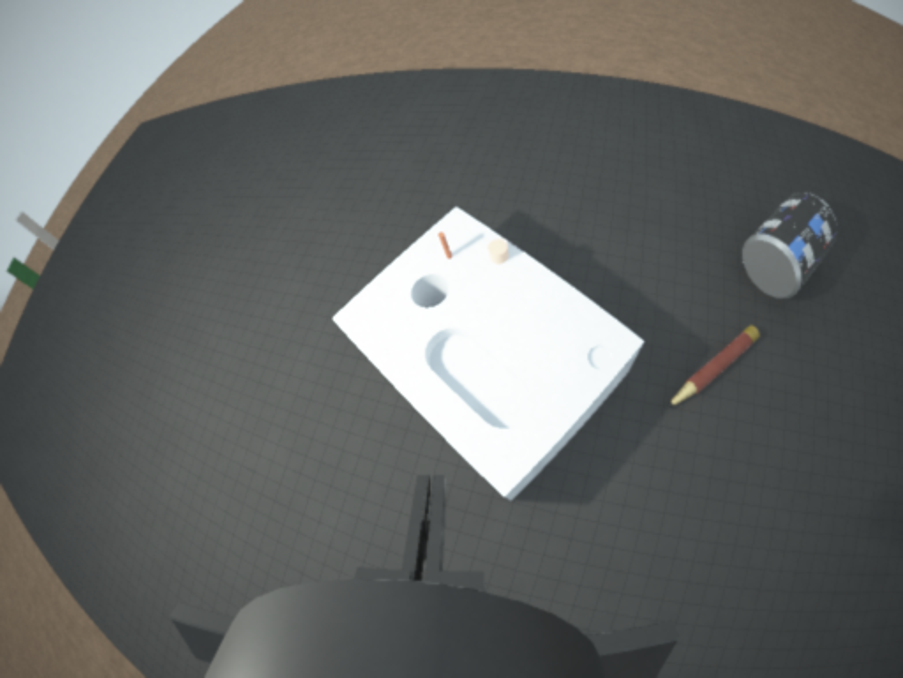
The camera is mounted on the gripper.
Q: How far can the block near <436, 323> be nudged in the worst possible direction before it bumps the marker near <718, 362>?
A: Around 4.8 cm
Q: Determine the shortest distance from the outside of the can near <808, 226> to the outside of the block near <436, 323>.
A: Around 17.9 cm
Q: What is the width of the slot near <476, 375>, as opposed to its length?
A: Around 4.2 cm
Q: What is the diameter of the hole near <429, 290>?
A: Around 3.4 cm
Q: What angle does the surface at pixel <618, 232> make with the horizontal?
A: Around 0°
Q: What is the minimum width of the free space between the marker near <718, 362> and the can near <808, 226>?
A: Around 4.9 cm
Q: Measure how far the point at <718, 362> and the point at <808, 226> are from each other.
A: Around 17.3 cm
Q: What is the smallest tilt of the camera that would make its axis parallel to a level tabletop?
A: Around 63°
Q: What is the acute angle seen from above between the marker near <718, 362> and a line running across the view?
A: Around 30°
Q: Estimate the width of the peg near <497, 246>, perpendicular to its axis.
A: Around 1.7 cm
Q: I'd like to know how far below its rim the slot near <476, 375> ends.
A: Around 1.6 cm
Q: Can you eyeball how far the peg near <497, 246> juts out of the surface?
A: Around 1.5 cm
